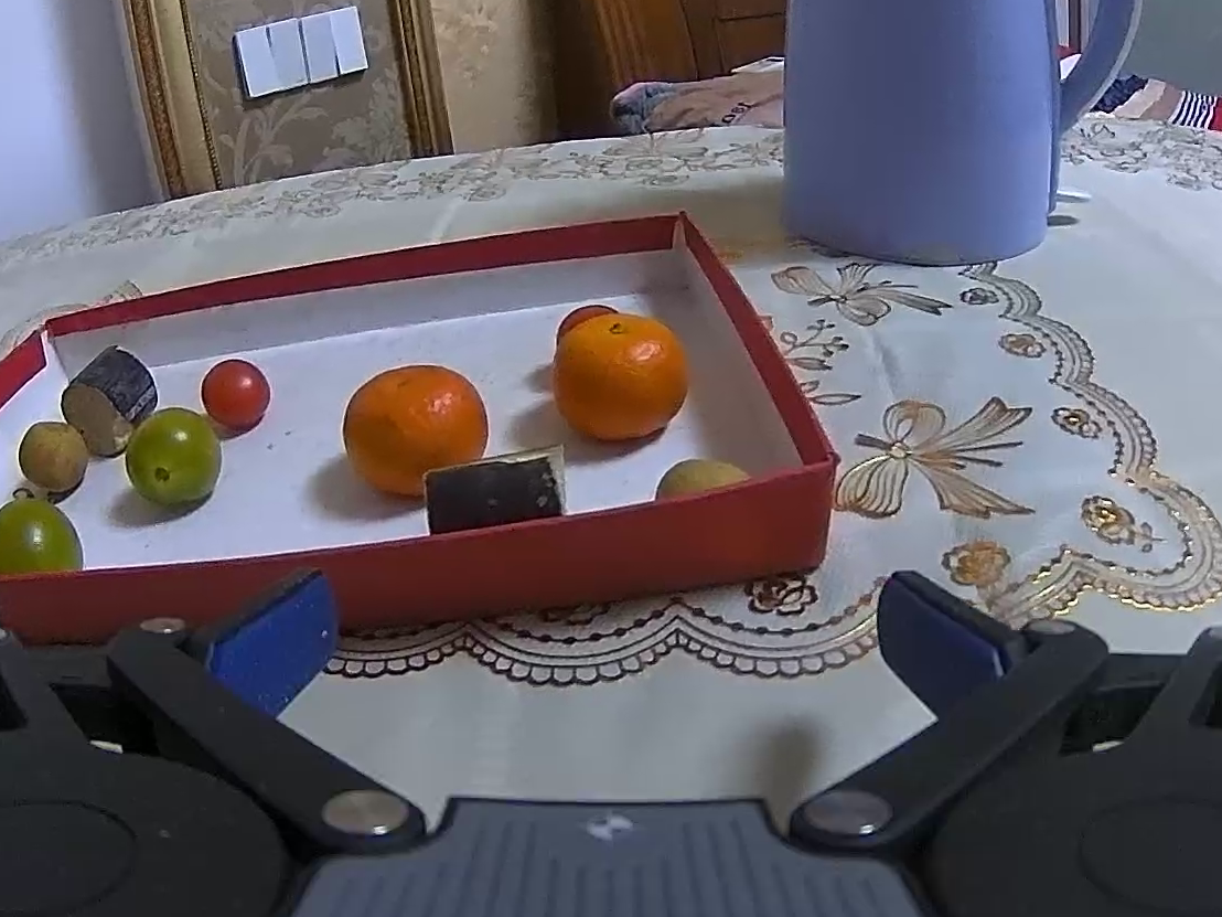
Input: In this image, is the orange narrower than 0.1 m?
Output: yes
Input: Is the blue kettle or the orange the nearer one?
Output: the orange
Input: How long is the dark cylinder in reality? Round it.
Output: roughly 0.03 m
